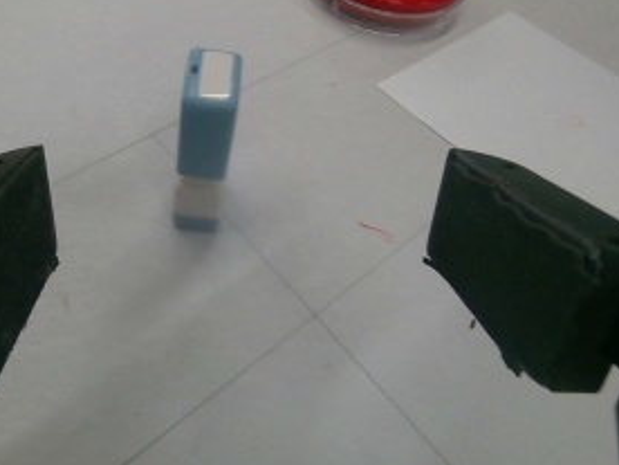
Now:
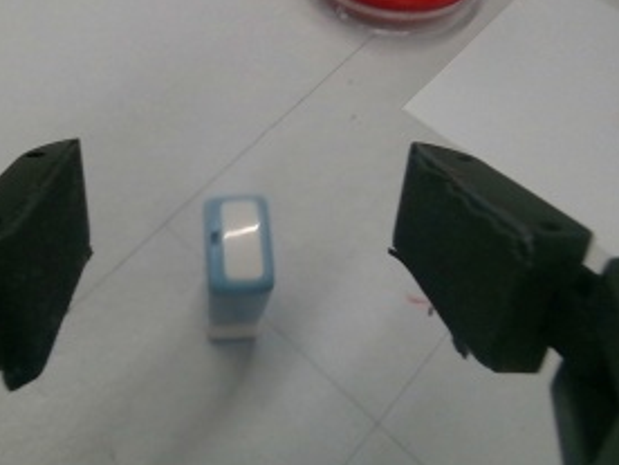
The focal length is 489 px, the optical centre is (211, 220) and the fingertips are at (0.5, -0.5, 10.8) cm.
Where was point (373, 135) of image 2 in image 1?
[347, 100]
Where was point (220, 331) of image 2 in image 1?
[185, 212]
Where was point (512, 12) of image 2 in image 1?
[482, 32]
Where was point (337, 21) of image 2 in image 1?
[331, 15]
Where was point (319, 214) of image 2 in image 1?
[290, 148]
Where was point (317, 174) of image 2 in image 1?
[293, 119]
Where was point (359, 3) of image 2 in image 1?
[354, 1]
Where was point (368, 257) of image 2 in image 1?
[330, 188]
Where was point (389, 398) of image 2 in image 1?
[329, 297]
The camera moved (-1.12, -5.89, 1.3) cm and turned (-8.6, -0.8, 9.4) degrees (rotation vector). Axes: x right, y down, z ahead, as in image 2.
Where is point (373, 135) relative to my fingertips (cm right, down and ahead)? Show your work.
Same point in image 1: (347, 100)
Lens distortion: small
Without the rotation = (347, 100) rotated by (8.6, 0.8, -9.4) degrees = (333, -5)
Parallax in y = -5 − 135 = -140 px
Pixels from centre = -5 − 220 = -225 px
Depth = (focal length × move down − pixels from centre × move ahead) / parallax = (489 × (-5.89) − (-225) × 1.3) / (-140) = (-2880.21 − (-292.5)) / (-140) = -2587.71 / (-140) = 18.5 cm
Right of the camera = (x − centre x) × depth / focal length = (373 − 211) × 18.5 / 489 = 6.1 cm
Down from the camera = (y − centre y) × depth / focal length = (135 − 220) × 18.5 / 489 = -3.2 cm
From the fingertips = (right, down, depth) − fingertips = (6.1, -3.2, 18.5) − (0.5, -0.5, 10.8) = (5.6, -2.7, 7.7) cm
Between the fingers? no
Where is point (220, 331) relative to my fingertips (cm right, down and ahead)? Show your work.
Same point in image 1: (185, 212)
Lens distortion: small
Without the rotation = (185, 212) rotated by (8.6, 0.8, -9.4) degrees = (184, 142)
Parallax in y = 142 − 331 = -189 px
Pixels from centre = 142 − 220 = -78 px
Depth = (focal length × move down − pixels from centre × move ahead) / parallax = (489 × (-5.89) − (-78) × 1.3) / (-189) = (-2880.21 − (-101.4)) / (-189) = -2778.81 / (-189) = 14.7 cm
Right of the camera = (x − centre x) × depth / focal length = (220 − 211) × 14.7 / 489 = 0.3 cm
Down from the camera = (y − centre y) × depth / focal length = (331 − 220) × 14.7 / 489 = 3.3 cm
From the fingertips = (right, down, depth) − fingertips = (0.3, 3.3, 14.7) − (0.5, -0.5, 10.8) = (-0.2, 3.8, 3.9) cm
Between the fingers? no
